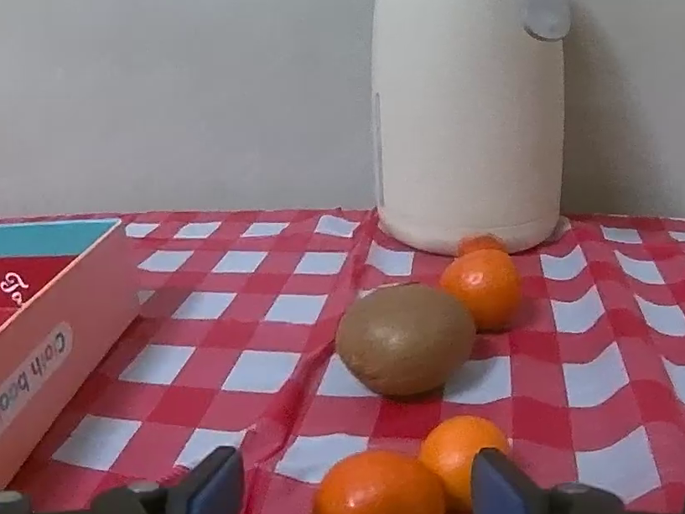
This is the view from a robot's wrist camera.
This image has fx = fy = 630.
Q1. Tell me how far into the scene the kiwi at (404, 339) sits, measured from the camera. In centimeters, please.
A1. Around 25.3 centimeters.

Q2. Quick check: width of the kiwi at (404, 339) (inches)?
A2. Around 2.1 inches.

